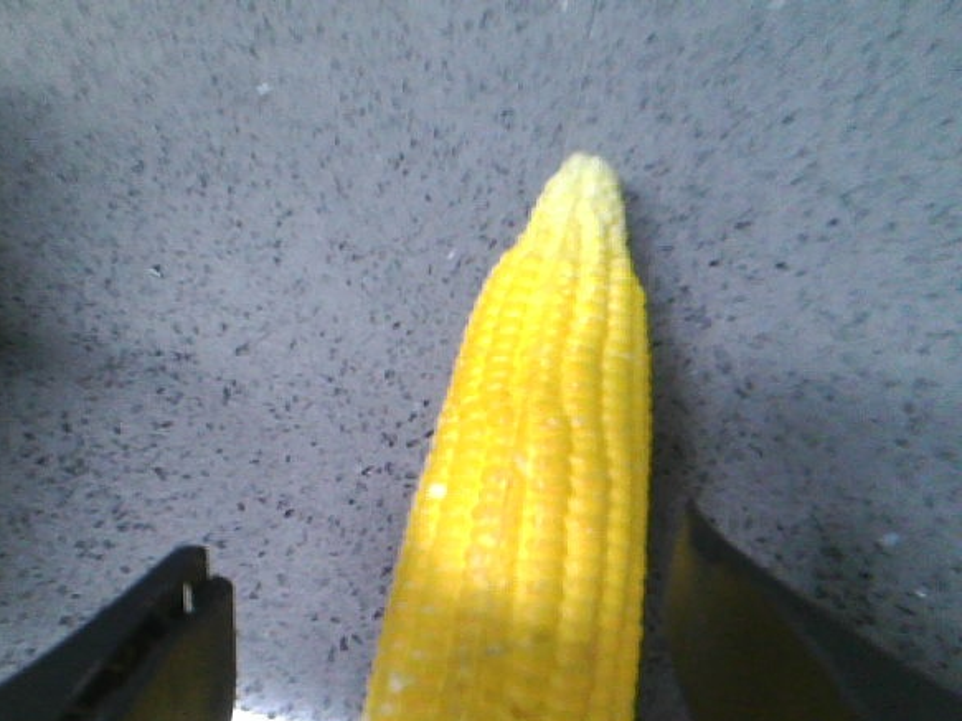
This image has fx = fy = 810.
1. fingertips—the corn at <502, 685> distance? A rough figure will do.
about 0.04 m
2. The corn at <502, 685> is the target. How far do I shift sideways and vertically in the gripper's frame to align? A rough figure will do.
right 0.01 m, down 0.03 m
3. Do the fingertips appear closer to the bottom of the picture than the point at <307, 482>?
yes
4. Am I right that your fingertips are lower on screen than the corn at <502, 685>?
no
